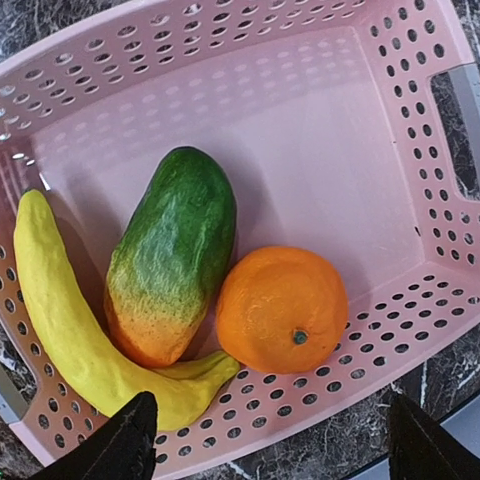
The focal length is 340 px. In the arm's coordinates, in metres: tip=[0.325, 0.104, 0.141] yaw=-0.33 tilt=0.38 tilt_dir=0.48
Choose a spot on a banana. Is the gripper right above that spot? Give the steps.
Banana: pixel (95, 369)
Where the gripper would land: (233, 322)
Error right in the image ≈ -0.069 m
Error up in the image ≈ -0.016 m
Image right, in the arm's axes = (cos(yaw), sin(yaw)) = (cos(-0.33), sin(-0.33)) = (0.946, -0.324)
Image up, in the arm's axes = (-sin(yaw), cos(yaw)) = (0.324, 0.946)
Move = error right × image right + error up × image up = -0.069 × (0.946, -0.324) + (-0.016) × (0.324, 0.946) = (-0.070, 0.007) m
Target = tip + move = (0.325, 0.104) + (-0.070, 0.007) = (0.255, 0.111) m
Distance to move = √((-0.070)² + 0.007²) = 0.070 m
Lined up (within 0.02 m)? 0.070 ≥ 0.02, so no
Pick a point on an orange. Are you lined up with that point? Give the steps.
Orange: pixel (282, 309)
Where the gripper would land: (233, 322)
Error right in the image ≈ 0.023 m
Error up in the image ≈ 0.007 m
Image right, in the arm's axes = (cos(yaw), sin(yaw)) = (cos(-0.33), sin(-0.33)) = (0.946, -0.324)
Image up, in the arm's axes = (-sin(yaw), cos(yaw)) = (0.324, 0.946)
Move = error right × image right + error up × image up = 0.023 × (0.946, -0.324) + 0.007 × (0.324, 0.946) = (0.024, -0.001) m
Target = tip + move = (0.325, 0.104) + (0.024, -0.001) = (0.349, 0.103) m
Distance to move = √(0.024² + (-0.001)²) = 0.024 m
Lined up (within 0.02 m)? 0.024 ≥ 0.02, so no
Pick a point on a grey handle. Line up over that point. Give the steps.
Grey handle: pixel (464, 77)
Where the gripper would land: (233, 322)
Error right in the image ≈ 0.121 m
Error up in the image ≈ 0.126 m
Image right, in the arm's axes = (cos(yaw), sin(yaw)) = (cos(-0.33), sin(-0.33)) = (0.946, -0.324)
Image up, in the arm's axes = (-sin(yaw), cos(yaw)) = (0.324, 0.946)
Move = error right × image right + error up × image up = 0.121 × (0.946, -0.324) + 0.126 × (0.324, 0.946) = (0.155, 0.080) m
Target = tip + move = (0.325, 0.104) + (0.155, 0.080) = (0.480, 0.184) m
Distance to move = √(0.155² + 0.080²) = 0.174 m
Lined up already (within 0.02 m)? 0.174 ≥ 0.02, so no
